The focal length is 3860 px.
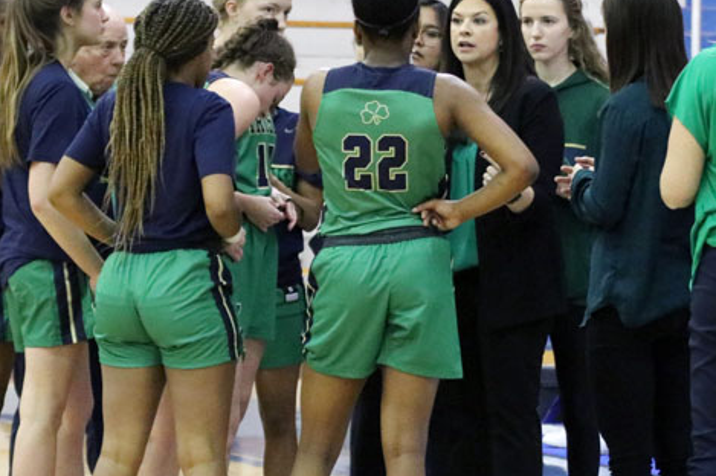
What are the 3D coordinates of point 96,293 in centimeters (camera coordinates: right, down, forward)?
(-59, 13, 876)

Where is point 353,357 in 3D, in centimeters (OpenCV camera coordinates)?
(-1, 27, 874)

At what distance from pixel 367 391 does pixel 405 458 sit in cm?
258

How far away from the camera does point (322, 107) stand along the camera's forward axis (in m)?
8.77

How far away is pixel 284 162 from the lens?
10546 millimetres

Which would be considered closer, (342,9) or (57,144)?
(57,144)

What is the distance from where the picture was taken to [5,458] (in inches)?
595

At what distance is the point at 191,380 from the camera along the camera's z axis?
8.71 meters

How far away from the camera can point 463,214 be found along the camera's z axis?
8746 millimetres

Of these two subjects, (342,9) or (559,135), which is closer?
(559,135)

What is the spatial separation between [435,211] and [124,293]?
2.38 ft

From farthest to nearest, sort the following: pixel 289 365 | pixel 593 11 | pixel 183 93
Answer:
pixel 593 11
pixel 289 365
pixel 183 93

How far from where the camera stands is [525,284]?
384 inches

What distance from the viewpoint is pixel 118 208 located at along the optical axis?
8.81 metres

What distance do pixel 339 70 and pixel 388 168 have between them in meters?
0.27

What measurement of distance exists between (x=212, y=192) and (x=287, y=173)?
2024 mm

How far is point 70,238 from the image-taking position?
9010mm

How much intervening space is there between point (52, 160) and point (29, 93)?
0.26 m

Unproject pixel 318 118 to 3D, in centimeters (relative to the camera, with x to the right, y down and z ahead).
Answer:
(-9, -27, 881)

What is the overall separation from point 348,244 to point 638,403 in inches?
34.7

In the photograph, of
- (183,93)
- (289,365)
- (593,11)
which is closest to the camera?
(183,93)

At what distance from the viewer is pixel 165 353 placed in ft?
28.6

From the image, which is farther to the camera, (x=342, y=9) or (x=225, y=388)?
(x=342, y=9)
